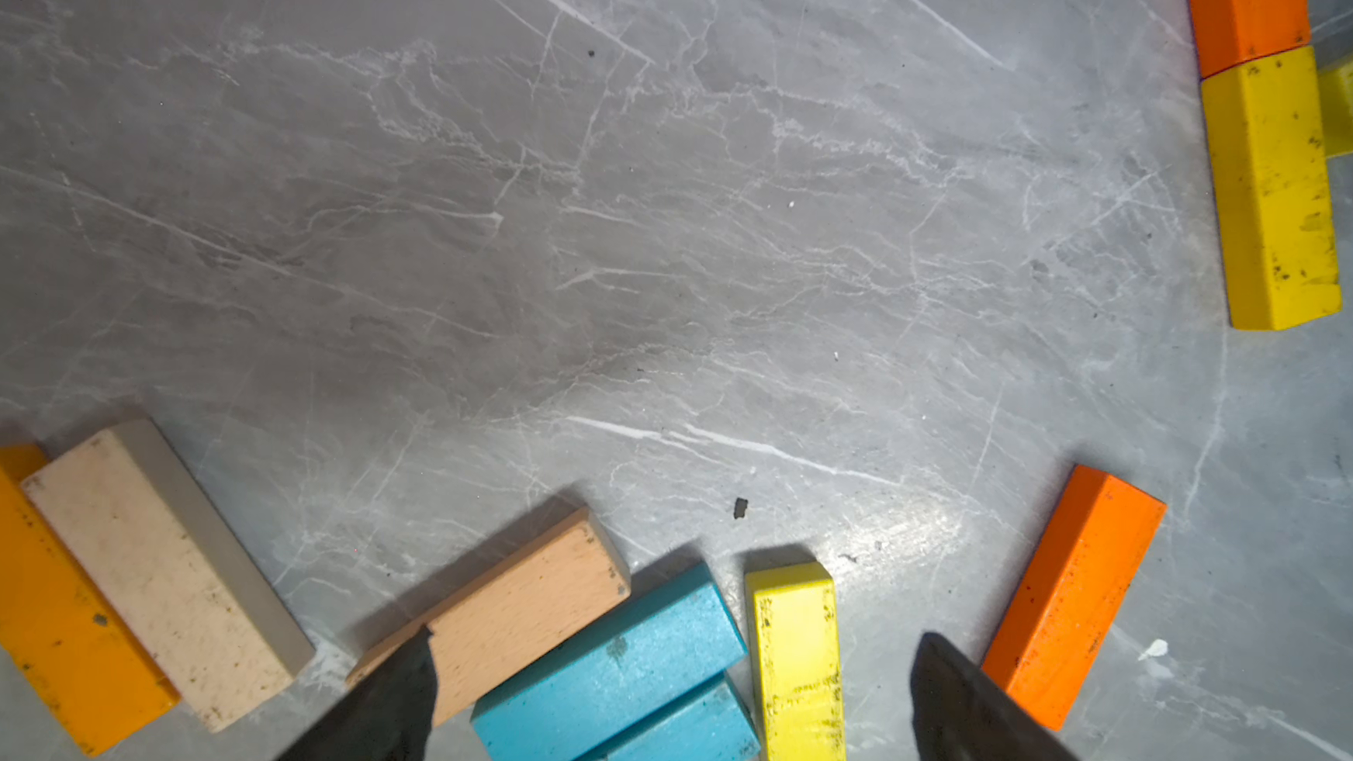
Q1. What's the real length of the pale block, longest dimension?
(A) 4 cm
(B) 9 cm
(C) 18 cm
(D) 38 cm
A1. B

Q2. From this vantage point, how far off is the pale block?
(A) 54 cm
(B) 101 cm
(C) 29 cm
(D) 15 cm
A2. D

